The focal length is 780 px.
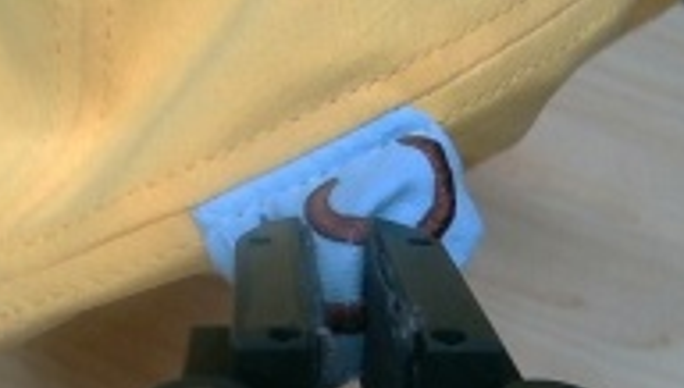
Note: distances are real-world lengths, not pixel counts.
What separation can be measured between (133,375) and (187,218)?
0.481 ft

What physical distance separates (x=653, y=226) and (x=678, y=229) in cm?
1.1

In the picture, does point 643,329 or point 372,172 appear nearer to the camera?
point 372,172

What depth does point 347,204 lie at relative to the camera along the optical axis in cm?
11.8

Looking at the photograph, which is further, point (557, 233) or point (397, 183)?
point (557, 233)

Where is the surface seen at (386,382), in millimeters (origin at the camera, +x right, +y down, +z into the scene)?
(5, 21, 87)

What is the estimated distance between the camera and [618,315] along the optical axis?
0.30m

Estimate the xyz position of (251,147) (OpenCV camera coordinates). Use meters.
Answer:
(-0.015, -0.007, 0.123)

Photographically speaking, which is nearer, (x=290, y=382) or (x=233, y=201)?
(x=290, y=382)

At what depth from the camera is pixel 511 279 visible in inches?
12.08

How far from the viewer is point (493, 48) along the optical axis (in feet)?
0.42

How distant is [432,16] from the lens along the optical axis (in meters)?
0.13

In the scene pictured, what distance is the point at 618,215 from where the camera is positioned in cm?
34.2

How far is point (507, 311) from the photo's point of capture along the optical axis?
0.969ft

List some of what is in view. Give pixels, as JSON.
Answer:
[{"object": "cap", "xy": [215, 55]}]

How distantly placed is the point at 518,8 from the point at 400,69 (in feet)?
0.07

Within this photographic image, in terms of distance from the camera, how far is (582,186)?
1.152 feet

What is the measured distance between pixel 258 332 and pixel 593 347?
0.783 feet
